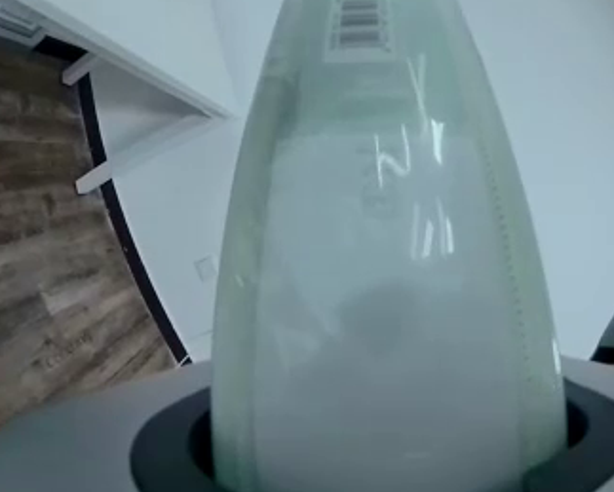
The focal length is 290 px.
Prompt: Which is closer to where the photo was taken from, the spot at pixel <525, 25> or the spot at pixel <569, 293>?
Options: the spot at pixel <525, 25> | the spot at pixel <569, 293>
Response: the spot at pixel <525, 25>

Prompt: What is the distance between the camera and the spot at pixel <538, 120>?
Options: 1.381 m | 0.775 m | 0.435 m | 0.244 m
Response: 0.775 m

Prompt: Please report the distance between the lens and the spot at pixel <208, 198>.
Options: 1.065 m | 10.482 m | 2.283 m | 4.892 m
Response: 1.065 m

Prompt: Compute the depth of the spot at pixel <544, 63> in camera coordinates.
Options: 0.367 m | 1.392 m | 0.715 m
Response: 0.715 m

